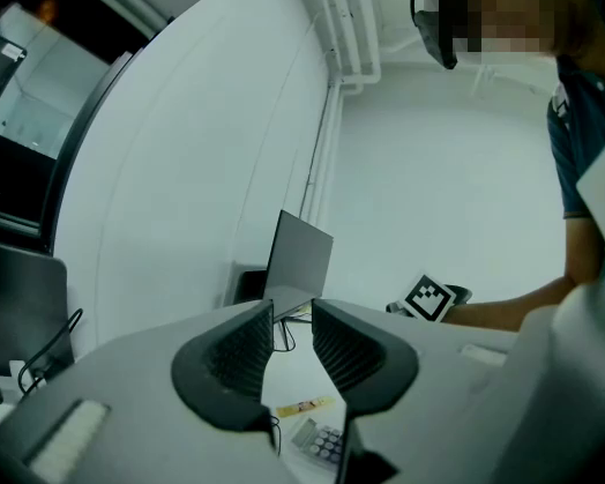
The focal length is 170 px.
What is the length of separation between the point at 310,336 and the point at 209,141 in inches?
33.16

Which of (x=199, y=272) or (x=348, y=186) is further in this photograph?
(x=348, y=186)

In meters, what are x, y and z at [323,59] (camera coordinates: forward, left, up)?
(1.045, -0.205, 1.595)

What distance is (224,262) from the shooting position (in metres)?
0.627

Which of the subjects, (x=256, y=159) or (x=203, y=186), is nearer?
(x=203, y=186)

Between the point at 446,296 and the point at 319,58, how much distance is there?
1739 millimetres

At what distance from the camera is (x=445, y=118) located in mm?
1173

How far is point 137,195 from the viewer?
303 millimetres

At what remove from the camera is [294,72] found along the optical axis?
0.737 metres

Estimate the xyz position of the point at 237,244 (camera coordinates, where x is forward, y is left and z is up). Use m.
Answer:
(0.673, 0.260, -0.013)

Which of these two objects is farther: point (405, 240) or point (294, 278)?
point (405, 240)

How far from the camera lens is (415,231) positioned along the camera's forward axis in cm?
123.3

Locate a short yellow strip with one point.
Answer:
[305,404]

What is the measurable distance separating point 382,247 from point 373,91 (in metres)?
1.683

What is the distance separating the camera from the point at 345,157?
4.710ft

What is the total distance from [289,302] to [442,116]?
2.106 meters

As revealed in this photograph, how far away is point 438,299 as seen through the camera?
0.202 metres

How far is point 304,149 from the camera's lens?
3.465 ft
